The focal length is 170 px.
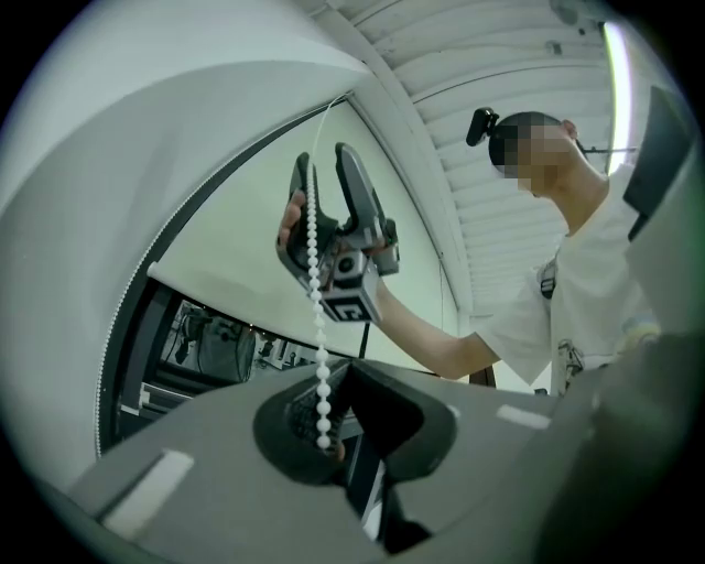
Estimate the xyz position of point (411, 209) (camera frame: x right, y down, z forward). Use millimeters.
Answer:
(459, -518, 1124)

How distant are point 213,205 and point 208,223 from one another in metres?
0.034

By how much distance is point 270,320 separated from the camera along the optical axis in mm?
275

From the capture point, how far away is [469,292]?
2.502m

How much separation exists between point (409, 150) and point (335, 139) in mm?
695

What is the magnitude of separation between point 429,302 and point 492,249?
1537 millimetres

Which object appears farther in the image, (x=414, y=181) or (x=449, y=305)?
(x=449, y=305)

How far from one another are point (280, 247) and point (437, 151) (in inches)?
60.54

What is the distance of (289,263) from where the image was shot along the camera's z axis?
0.511ft

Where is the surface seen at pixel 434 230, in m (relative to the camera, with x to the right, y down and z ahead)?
(0.803, -0.465, 1.423)

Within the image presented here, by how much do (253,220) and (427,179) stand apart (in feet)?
4.252

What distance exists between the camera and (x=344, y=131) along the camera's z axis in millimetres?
584

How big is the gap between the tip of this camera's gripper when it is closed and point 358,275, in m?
0.071

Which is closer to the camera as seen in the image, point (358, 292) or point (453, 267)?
point (358, 292)

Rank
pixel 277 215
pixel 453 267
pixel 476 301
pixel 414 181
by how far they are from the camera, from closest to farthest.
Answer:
pixel 277 215, pixel 414 181, pixel 453 267, pixel 476 301

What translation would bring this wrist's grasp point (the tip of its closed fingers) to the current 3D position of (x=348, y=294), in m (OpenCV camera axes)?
(-0.008, -0.040, 0.046)

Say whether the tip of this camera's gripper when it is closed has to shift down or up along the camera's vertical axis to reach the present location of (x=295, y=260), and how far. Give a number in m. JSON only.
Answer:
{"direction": "up", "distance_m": 0.072}

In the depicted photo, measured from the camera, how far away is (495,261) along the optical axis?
188.4 cm

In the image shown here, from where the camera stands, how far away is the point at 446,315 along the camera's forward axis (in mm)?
1601

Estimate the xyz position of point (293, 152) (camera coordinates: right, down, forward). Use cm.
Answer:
(-14.5, -33.6, 36.2)

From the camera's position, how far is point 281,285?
11.93 inches

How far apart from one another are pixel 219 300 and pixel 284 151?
37.7 cm

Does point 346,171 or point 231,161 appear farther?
point 231,161

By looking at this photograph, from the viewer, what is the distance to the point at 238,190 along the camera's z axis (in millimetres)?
252

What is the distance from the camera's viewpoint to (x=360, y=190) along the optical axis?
149mm

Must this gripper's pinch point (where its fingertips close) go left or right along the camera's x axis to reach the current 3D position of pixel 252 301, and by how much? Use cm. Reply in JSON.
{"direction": "left", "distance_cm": 17.0}

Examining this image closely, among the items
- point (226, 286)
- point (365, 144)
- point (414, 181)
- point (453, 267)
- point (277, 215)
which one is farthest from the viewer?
point (453, 267)
